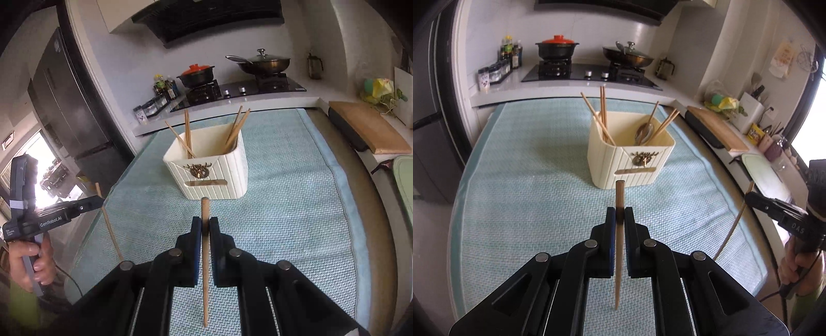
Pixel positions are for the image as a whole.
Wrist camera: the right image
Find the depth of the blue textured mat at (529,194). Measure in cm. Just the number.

30.2

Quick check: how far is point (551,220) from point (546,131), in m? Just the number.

0.292

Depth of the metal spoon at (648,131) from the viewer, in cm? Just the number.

38.2

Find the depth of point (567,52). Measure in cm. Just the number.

65.6

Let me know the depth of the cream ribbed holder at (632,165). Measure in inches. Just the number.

12.4

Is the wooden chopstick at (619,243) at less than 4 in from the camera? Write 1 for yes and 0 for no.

0

